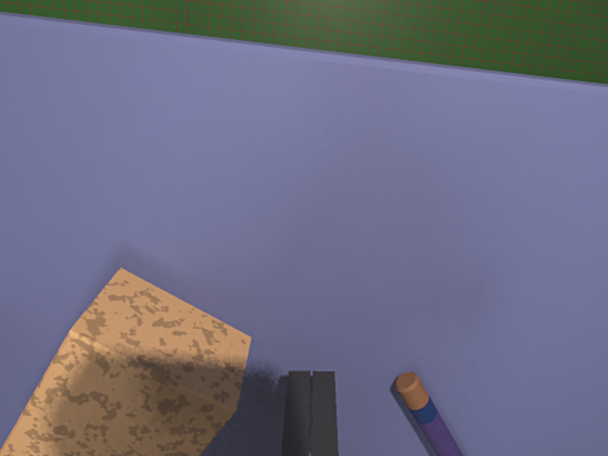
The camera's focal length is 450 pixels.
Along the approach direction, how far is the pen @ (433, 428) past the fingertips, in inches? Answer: 0.2 in
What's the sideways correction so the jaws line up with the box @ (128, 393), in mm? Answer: 53 mm to the left
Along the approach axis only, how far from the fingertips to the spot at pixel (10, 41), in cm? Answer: 1.7 cm
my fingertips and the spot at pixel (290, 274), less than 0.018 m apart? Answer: no
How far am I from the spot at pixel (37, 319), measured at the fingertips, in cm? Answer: 10.3 cm
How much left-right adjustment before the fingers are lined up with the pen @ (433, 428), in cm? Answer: 4.8 cm to the right
